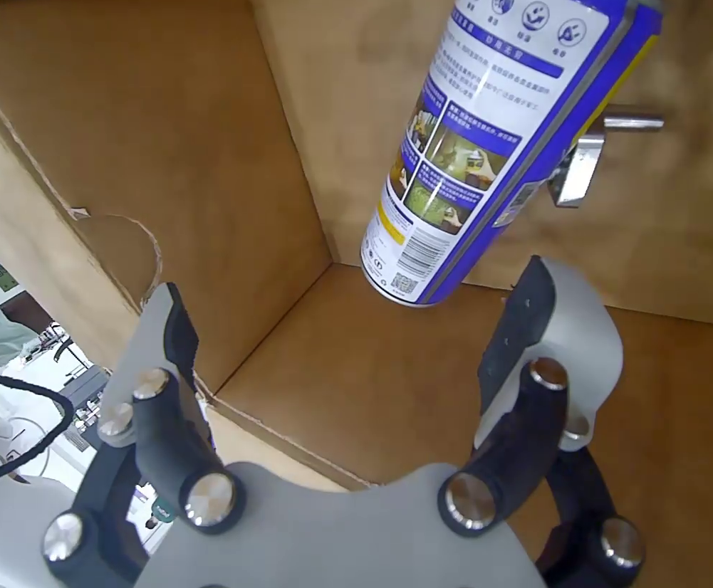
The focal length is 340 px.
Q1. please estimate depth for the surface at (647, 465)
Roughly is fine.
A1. Roughly 14 centimetres.

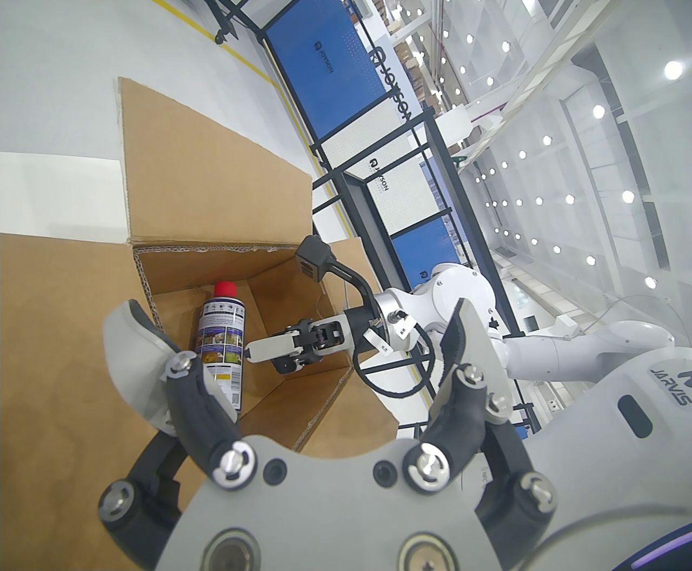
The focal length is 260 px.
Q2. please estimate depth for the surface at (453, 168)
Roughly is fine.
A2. Roughly 79 centimetres.

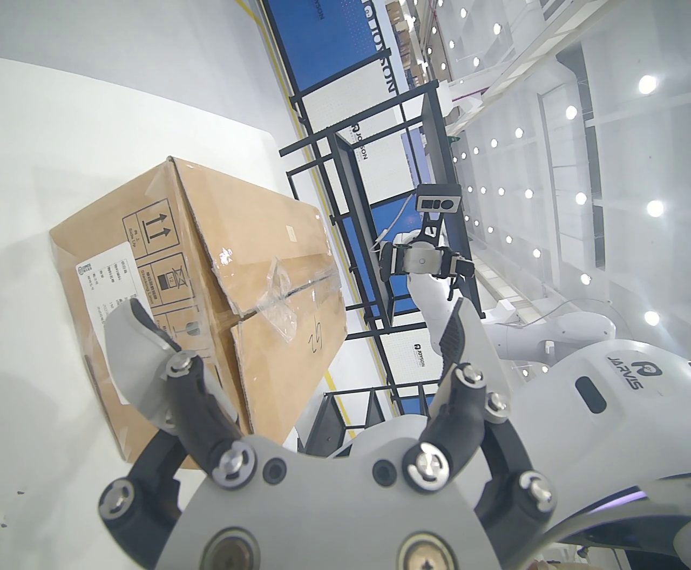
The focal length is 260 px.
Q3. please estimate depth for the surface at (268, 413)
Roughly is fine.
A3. Roughly 21 centimetres.

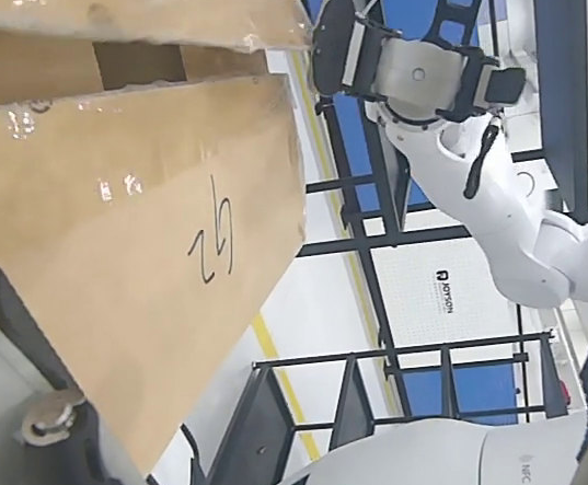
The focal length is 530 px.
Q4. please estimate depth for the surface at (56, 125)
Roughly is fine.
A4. Roughly 14 centimetres.

